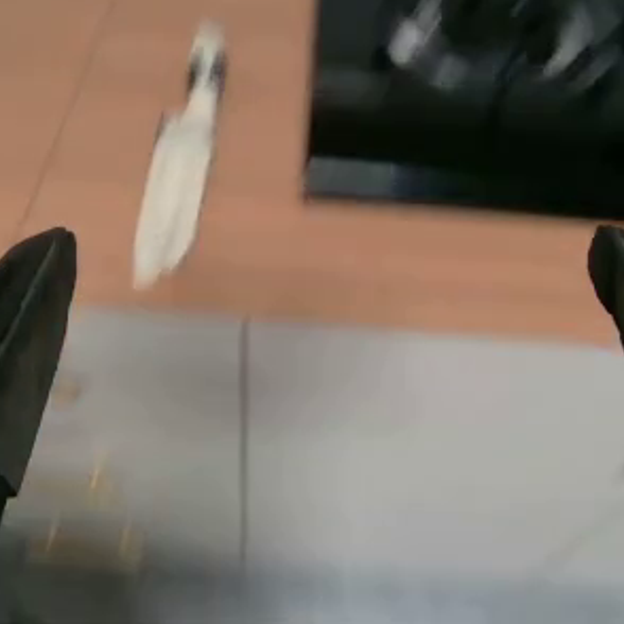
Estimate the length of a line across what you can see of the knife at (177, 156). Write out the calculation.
True size ≈ 4.5 cm
Endpoints: (153, 151), (211, 163)
Size in pixels = √((211 - 153)² + (163 - 151)²) = 59 px
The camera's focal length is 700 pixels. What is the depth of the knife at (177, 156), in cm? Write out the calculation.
Depth = focal length × true size / size in pixels = 700 × 4.5 / 59 = 53.4 cm
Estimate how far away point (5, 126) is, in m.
0.530
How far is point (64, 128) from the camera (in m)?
0.534
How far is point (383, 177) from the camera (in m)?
0.524
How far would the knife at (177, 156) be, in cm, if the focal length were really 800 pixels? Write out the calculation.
Depth = focal length × true size / size in pixels = 800 × 4.5 / 59 = 61.0 cm
